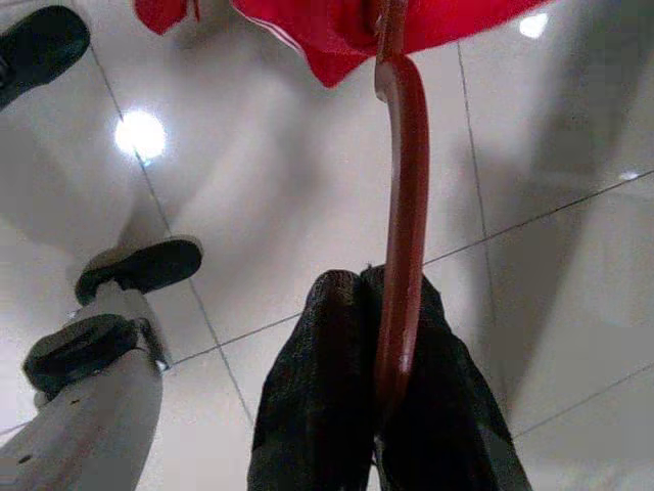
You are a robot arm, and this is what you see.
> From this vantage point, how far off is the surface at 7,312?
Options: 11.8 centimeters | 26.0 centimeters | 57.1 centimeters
57.1 centimeters
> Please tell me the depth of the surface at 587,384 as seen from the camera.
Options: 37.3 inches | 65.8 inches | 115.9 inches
37.3 inches
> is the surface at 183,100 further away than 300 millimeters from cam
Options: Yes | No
Yes
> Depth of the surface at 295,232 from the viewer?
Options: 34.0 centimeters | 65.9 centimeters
65.9 centimeters
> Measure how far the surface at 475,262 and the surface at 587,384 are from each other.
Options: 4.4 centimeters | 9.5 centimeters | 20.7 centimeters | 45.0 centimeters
45.0 centimeters
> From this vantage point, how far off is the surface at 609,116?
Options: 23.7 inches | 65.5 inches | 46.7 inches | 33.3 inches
33.3 inches
